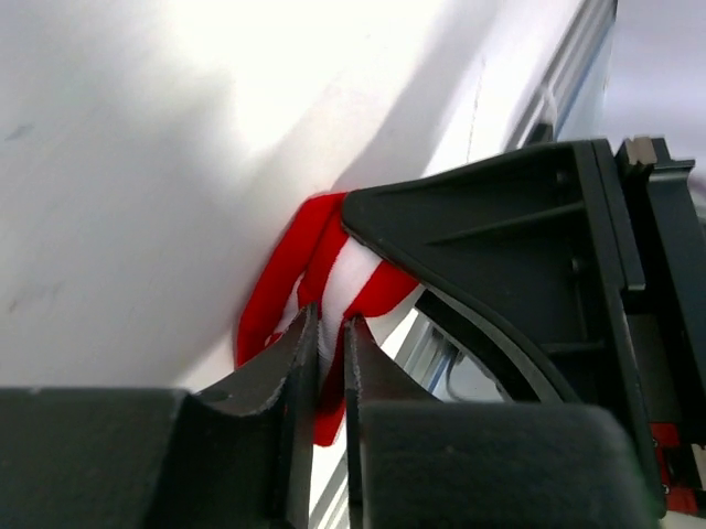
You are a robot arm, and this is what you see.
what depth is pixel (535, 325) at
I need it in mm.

around 123 mm

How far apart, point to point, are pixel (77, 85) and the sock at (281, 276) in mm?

around 80 mm

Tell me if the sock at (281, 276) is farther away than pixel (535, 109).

no

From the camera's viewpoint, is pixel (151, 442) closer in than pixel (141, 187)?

yes

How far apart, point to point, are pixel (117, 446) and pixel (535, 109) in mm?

around 362 mm

